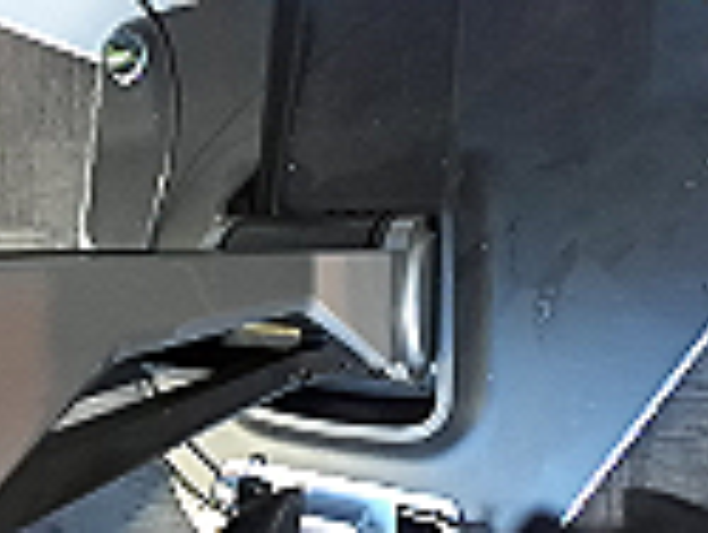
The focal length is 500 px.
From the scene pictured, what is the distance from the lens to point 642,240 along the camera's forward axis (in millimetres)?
347

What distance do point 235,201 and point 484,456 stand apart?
12.60 inches

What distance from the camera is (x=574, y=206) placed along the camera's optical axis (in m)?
0.37

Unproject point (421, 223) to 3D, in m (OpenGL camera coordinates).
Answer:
(0.051, 0.031, -0.363)

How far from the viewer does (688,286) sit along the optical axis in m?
0.33

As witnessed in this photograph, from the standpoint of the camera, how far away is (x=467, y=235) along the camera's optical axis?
39.8 centimetres

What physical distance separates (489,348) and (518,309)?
0.04m

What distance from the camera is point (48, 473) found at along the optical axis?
0.15m

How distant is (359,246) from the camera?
13.60 inches

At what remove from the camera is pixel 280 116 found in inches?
19.95

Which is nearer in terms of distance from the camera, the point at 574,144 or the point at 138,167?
the point at 574,144

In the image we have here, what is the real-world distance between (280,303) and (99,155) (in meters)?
0.45

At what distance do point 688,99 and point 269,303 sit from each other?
1.085 ft

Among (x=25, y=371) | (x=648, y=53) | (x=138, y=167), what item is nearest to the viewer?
(x=25, y=371)

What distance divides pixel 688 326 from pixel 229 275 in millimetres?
315

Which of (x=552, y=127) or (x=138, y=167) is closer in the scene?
(x=552, y=127)

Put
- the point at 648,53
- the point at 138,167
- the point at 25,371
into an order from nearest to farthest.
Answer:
the point at 25,371 → the point at 648,53 → the point at 138,167

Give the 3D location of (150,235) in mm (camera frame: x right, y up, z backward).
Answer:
(-214, 33, -535)

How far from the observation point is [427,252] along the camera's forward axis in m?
0.36

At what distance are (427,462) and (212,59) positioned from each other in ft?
1.46

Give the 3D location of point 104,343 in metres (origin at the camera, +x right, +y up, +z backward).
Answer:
(-0.074, -0.023, -0.152)

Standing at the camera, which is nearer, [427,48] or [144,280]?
[144,280]

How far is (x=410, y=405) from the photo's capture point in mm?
429
